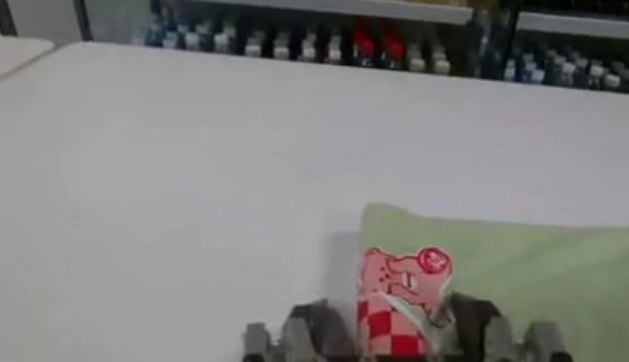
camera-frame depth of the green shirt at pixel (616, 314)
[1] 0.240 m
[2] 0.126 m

[1] 0.240 m

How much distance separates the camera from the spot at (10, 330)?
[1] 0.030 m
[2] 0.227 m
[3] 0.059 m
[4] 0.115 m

[2] 0.227 m

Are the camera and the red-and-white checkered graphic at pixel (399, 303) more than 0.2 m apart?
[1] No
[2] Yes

[2] Yes

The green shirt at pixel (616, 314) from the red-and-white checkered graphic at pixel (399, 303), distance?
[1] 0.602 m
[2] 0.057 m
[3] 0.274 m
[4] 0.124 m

[4] 0.124 m

